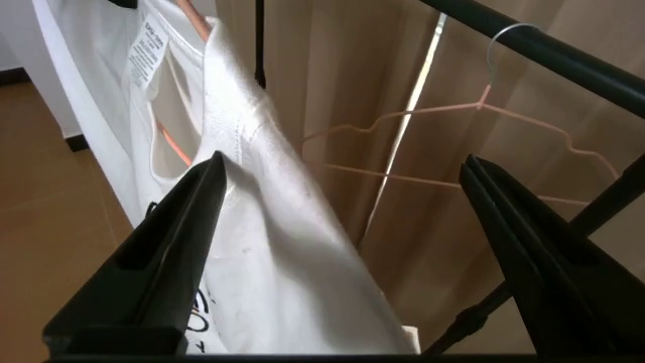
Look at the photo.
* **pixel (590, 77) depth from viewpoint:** 24.9 cm
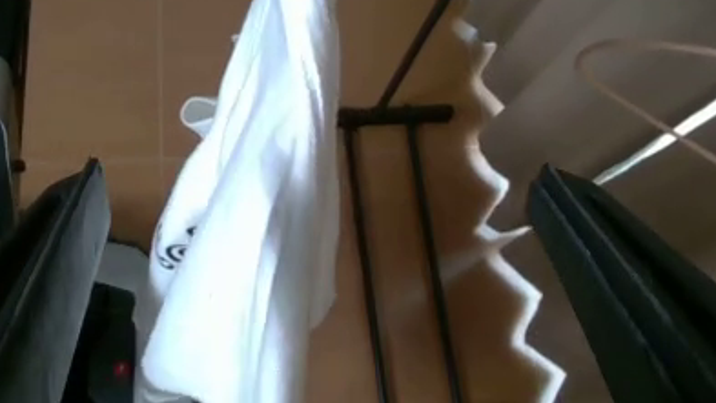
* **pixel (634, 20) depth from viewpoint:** 94.5 cm
